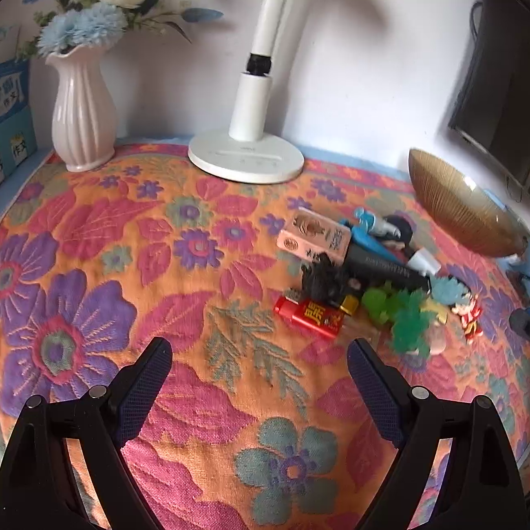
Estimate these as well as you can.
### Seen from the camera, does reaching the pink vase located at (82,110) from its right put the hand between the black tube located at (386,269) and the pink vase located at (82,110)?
yes

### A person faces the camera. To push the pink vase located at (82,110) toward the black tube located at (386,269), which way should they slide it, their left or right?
left

